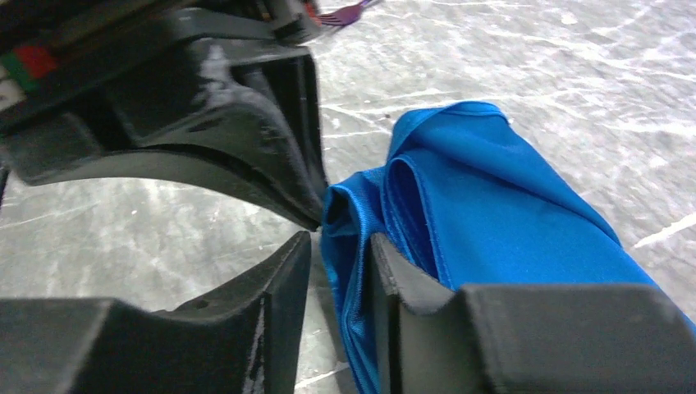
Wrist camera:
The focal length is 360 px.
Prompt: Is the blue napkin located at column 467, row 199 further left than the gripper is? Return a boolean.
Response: False

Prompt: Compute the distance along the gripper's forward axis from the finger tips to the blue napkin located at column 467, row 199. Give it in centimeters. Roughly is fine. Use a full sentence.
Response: The approach-axis offset between the TCP and the blue napkin located at column 467, row 199 is 4 cm.

